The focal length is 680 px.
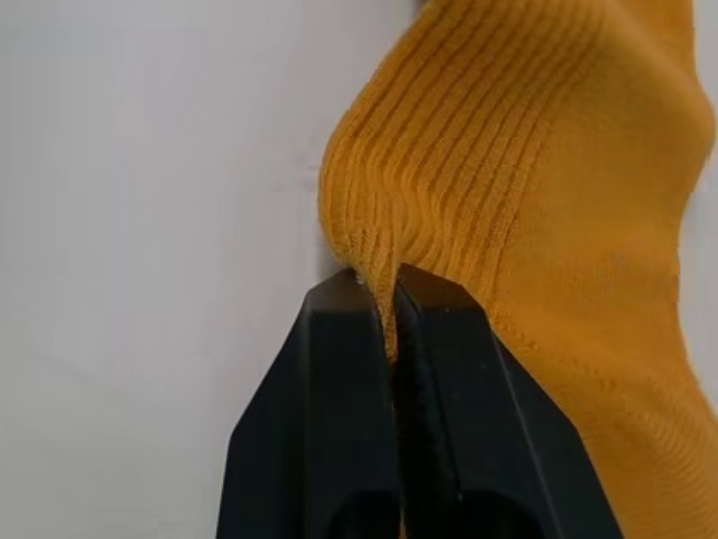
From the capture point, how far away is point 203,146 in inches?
5.08

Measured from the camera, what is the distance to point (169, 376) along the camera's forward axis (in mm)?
114

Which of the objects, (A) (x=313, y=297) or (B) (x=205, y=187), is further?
(B) (x=205, y=187)

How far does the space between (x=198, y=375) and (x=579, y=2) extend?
9.2 cm

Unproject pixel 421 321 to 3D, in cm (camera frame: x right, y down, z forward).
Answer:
(0.7, 0.6, 7.6)

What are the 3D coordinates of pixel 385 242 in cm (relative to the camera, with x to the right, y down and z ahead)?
(0.4, -0.4, 9.4)

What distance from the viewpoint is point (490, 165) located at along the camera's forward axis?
0.375 feet

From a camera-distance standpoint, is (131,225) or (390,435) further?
(131,225)

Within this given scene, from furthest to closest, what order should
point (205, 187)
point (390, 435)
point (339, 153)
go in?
1. point (205, 187)
2. point (339, 153)
3. point (390, 435)

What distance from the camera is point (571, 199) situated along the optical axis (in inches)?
4.79

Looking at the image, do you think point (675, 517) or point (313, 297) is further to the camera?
point (675, 517)

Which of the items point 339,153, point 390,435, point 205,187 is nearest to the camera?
point 390,435

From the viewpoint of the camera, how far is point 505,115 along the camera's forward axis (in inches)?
4.54

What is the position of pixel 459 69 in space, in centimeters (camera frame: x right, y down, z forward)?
(1.7, -3.3, 11.0)

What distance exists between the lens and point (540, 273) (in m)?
0.12

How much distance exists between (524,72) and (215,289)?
0.217ft

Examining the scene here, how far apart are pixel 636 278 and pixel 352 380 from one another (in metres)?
0.08

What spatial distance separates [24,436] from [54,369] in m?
0.01

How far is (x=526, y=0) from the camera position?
109 millimetres

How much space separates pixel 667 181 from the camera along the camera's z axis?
5.25 inches

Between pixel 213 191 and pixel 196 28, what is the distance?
0.04 metres

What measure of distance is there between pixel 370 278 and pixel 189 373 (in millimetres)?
44

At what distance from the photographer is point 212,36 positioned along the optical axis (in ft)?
0.46
